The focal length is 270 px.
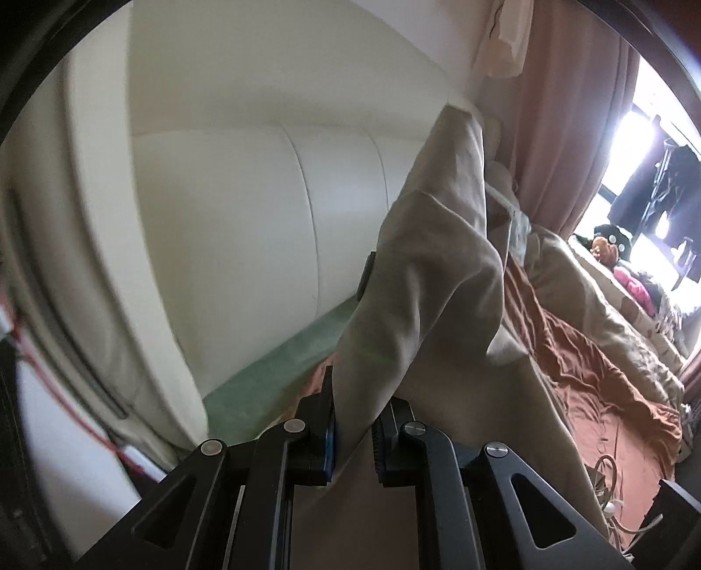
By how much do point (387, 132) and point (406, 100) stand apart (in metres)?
0.110

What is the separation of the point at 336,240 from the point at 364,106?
0.832 ft

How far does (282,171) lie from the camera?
1.001 ft

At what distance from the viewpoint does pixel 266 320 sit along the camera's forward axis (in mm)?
380

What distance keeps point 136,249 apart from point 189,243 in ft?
0.207

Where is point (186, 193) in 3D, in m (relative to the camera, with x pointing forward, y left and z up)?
(0.219, 0.169, 0.113)

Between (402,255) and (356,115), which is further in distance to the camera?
(356,115)

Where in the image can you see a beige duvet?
(614,307)

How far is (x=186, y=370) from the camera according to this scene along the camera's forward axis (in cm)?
30.4

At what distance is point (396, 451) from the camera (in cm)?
7.2

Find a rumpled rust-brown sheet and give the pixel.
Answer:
(614,386)

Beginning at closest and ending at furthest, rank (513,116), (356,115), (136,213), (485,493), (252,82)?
1. (485,493)
2. (136,213)
3. (252,82)
4. (356,115)
5. (513,116)

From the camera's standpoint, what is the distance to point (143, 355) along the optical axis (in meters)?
0.206

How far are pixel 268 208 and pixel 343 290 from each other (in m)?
0.238

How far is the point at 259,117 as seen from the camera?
26.1cm

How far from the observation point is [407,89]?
0.440 m

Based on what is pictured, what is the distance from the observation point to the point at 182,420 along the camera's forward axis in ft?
0.894

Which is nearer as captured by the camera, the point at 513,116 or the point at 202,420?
the point at 202,420

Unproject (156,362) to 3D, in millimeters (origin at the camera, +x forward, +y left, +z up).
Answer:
(229, 211, -62)
